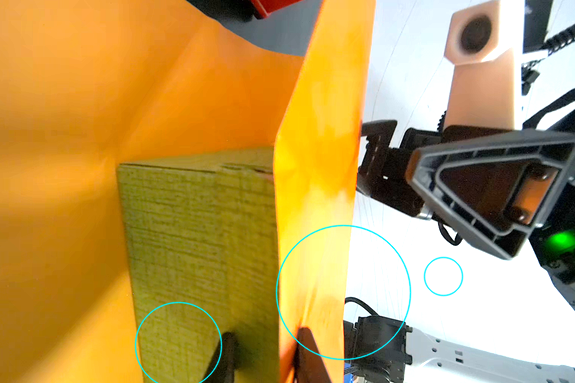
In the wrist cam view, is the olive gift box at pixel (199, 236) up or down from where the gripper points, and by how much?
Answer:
Up 0.041 m
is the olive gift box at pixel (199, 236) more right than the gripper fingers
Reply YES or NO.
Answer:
NO
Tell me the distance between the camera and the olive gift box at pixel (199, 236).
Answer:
0.083 m
